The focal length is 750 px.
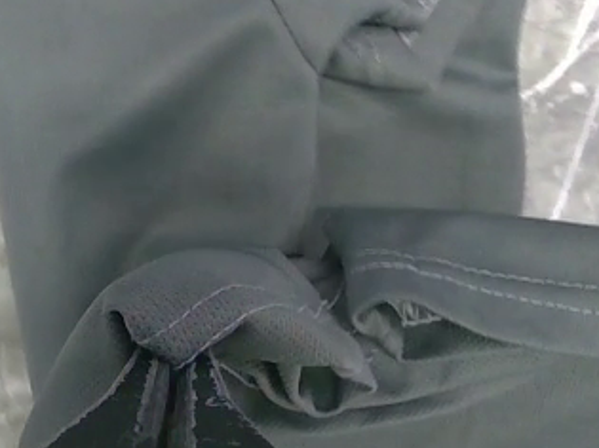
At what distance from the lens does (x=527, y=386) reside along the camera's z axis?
223 mm

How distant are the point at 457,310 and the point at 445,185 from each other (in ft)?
0.341

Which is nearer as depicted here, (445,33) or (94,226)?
(94,226)

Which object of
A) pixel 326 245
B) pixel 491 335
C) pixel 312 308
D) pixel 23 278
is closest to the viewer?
pixel 312 308

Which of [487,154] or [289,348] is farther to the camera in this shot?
[487,154]

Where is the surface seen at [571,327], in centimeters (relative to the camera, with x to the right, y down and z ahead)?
(6.6, 2.6, 19.1)

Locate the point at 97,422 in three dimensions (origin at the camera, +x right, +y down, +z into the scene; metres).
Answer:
(-0.027, 0.026, 0.095)

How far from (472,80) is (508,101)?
0.068ft

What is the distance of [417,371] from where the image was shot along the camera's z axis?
19.8 centimetres

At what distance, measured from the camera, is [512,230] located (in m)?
0.195

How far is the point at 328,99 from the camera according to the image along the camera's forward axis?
0.250 m

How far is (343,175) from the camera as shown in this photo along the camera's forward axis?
0.261 metres

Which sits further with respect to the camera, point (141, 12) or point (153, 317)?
point (141, 12)

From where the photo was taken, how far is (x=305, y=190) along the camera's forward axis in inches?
9.45

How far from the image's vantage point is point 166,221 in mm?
224

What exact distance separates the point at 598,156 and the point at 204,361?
251mm

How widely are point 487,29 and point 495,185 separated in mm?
57

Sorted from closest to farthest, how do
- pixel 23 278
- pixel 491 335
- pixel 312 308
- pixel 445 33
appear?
1. pixel 312 308
2. pixel 491 335
3. pixel 23 278
4. pixel 445 33

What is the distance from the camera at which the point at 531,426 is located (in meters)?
0.238

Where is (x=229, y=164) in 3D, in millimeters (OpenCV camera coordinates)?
(-22, -18, 229)

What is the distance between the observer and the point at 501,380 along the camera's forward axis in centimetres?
21.5

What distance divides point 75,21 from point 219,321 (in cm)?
11.2
